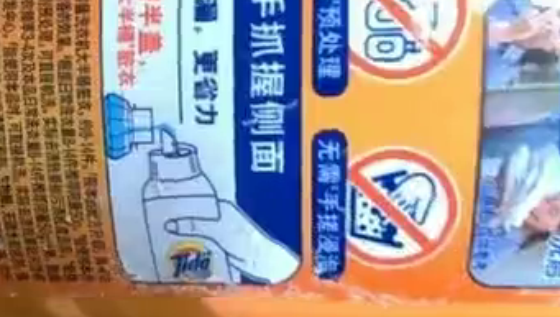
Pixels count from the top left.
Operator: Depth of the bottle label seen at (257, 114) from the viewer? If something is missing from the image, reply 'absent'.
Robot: roughly 3.5 in
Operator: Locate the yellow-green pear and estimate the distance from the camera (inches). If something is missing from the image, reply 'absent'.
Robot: absent
